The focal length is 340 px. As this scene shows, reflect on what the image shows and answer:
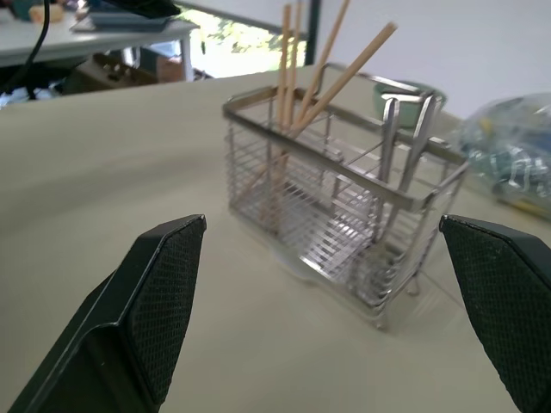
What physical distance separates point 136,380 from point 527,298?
77 millimetres

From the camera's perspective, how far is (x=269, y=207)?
0.351m

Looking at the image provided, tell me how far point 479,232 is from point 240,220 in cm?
31.6

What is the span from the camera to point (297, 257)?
0.339m

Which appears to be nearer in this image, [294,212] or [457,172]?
[457,172]

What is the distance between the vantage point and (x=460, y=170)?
0.796ft

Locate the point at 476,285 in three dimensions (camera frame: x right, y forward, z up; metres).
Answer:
(0.051, 0.084, -0.020)

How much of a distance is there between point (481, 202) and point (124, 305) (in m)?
0.507

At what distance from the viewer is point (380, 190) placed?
21.5cm

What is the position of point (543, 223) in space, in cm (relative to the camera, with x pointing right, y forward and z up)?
(35.0, 43.0, -2.1)

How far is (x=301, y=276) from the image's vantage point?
12.99 inches

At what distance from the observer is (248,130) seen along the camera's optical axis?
301mm

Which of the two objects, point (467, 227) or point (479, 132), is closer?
point (467, 227)

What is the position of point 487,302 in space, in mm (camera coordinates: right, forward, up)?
(51, 79, -23)

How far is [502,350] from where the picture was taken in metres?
0.074

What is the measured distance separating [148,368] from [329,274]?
0.267 metres

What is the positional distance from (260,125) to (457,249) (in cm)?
22.0

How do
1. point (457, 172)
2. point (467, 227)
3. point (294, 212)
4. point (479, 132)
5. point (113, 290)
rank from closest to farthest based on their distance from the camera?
1. point (113, 290)
2. point (467, 227)
3. point (457, 172)
4. point (294, 212)
5. point (479, 132)

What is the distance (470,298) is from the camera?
3.42 inches

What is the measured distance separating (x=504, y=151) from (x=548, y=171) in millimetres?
56

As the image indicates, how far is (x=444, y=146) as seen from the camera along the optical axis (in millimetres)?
258

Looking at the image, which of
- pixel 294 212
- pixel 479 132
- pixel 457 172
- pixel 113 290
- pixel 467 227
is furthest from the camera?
pixel 479 132

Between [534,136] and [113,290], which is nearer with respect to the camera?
[113,290]
